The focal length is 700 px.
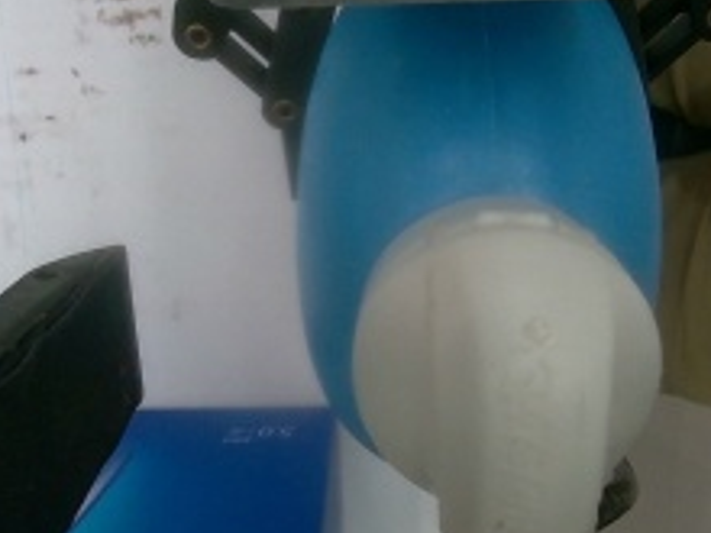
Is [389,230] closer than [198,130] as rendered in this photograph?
Yes

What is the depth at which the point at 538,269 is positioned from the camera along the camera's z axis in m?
0.075

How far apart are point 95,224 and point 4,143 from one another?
5.8 cm

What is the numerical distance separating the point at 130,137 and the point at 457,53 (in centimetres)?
27.4

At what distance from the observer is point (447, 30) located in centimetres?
10.1

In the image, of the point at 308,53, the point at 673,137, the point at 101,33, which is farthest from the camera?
the point at 673,137

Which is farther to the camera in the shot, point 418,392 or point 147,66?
point 147,66

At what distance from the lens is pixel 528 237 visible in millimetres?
78

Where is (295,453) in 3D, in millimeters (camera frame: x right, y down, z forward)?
(-28, 87, 331)

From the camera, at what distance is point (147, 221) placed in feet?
1.155

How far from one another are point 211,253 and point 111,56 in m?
0.106

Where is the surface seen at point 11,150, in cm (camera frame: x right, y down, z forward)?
(-16.9, -5.7, 34.5)

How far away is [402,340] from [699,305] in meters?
0.426

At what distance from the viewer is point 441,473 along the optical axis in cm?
8.0

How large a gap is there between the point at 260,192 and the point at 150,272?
0.232 ft

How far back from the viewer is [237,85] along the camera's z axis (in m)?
0.335

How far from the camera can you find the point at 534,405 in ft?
0.237

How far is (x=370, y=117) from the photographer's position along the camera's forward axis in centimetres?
10.3

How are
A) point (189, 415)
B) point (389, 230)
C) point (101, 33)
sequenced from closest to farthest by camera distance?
point (389, 230)
point (101, 33)
point (189, 415)

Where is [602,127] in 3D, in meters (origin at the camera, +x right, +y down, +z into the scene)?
(0.037, -0.021, 0.103)

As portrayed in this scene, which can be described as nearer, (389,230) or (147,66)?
(389,230)

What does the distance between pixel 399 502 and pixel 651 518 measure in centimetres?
90.6

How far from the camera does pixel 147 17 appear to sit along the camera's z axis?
0.328 m
